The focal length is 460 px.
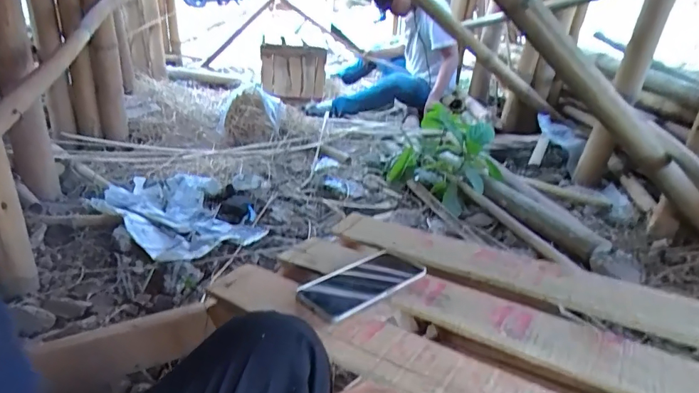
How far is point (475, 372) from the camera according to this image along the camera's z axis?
1.489 ft

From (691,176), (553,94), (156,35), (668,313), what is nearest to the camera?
(668,313)

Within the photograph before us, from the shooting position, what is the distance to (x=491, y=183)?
1514 mm

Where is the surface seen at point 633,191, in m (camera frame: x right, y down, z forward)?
(0.969, -0.016, 1.576)

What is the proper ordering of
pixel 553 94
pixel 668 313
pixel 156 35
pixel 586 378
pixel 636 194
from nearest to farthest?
1. pixel 586 378
2. pixel 668 313
3. pixel 636 194
4. pixel 553 94
5. pixel 156 35

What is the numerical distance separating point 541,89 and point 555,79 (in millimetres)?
137

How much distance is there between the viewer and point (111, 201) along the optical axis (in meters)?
1.322

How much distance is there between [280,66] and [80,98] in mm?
908

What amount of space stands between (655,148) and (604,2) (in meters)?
1.130

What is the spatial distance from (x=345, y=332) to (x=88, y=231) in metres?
0.962

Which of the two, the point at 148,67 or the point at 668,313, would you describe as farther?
the point at 148,67

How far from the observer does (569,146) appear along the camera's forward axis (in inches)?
69.86

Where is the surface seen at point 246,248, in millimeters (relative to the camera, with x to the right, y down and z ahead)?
(-266, 135, 1194)

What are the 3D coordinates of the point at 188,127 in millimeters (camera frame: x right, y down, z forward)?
(-639, -275, 1829)

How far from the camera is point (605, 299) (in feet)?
1.806

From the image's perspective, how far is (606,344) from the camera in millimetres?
490

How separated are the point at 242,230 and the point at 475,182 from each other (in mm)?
786

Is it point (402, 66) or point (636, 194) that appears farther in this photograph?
point (402, 66)

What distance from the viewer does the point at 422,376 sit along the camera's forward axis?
17.64 inches

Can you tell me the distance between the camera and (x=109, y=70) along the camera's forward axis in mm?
1615

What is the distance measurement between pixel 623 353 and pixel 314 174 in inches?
49.88

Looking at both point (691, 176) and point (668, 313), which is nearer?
point (668, 313)

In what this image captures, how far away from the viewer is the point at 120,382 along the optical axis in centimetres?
79.8
